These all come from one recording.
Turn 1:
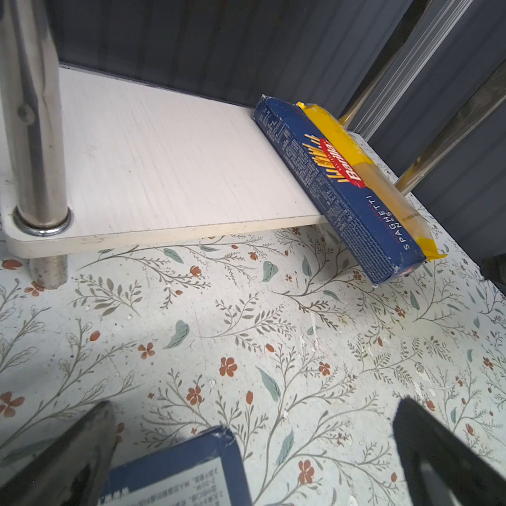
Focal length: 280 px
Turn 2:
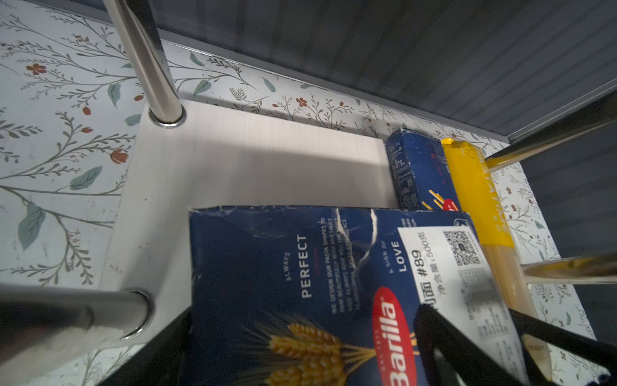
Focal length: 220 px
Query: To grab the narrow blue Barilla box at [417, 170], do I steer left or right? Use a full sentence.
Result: Compared with the jaws, the narrow blue Barilla box at [417, 170] is off to the right.
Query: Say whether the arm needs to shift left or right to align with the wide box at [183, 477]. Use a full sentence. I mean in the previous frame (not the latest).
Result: The side of the gripper that the wide box at [183, 477] is on is the left.
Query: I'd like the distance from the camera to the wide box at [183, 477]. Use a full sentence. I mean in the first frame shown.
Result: The image puts the wide box at [183, 477] at a depth of 0.126 meters.
